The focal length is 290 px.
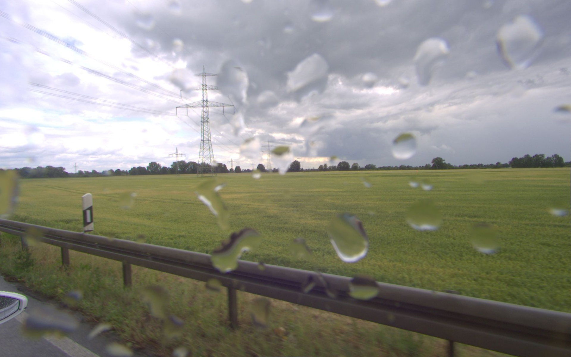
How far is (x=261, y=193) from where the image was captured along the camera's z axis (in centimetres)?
3959

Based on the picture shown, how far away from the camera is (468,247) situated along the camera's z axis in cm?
1081

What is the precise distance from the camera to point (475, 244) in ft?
36.2

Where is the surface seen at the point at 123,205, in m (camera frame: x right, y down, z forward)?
(-14.56, 1.87, 26.16)

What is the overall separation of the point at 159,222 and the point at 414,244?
13340mm

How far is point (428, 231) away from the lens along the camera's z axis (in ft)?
46.9

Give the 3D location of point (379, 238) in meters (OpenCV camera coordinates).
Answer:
(3.98, 2.24, 12.39)

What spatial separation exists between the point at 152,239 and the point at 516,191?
42428 millimetres

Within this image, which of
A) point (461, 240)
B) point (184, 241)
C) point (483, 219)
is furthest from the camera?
point (483, 219)

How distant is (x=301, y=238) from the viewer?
40.8 feet

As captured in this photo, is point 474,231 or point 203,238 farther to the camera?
point 474,231

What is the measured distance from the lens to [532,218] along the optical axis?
669 inches

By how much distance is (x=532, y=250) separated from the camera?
402 inches

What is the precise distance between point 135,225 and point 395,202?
21.9 meters

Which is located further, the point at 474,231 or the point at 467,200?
the point at 467,200

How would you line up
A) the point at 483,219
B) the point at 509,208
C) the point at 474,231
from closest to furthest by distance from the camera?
1. the point at 474,231
2. the point at 483,219
3. the point at 509,208

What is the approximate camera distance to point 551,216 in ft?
57.6

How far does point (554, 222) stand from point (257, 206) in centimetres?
1931

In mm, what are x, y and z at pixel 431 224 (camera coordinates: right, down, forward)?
(7898, 2100, 15796)

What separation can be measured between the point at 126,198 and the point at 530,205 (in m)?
40.0

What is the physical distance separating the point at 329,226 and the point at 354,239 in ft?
9.23

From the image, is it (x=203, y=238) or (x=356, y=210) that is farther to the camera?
(x=356, y=210)

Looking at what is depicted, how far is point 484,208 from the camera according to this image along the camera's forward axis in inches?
863
